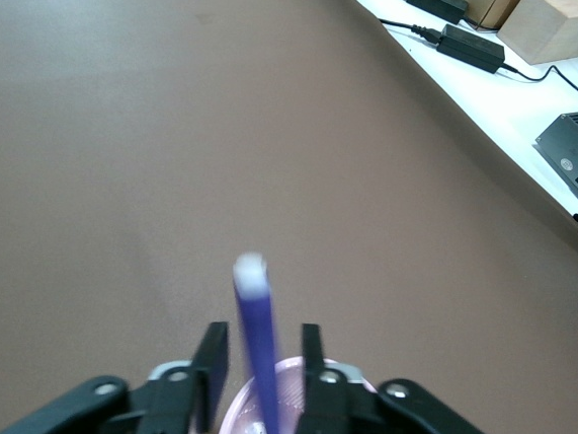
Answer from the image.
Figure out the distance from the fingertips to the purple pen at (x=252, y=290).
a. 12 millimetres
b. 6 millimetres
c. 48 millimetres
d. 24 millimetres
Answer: d. 24 millimetres
